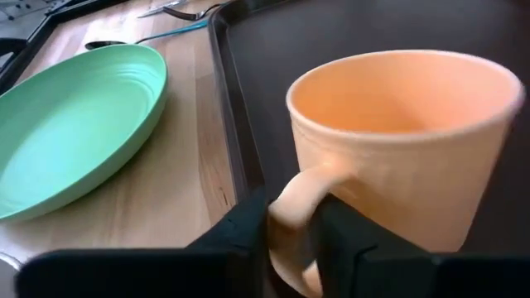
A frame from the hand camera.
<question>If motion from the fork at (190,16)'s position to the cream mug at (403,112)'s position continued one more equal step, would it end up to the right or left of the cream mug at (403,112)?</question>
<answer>Right</answer>
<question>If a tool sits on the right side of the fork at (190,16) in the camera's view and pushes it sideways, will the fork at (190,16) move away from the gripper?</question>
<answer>Yes</answer>
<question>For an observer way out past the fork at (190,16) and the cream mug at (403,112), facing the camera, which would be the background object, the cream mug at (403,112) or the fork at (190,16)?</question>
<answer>The cream mug</answer>
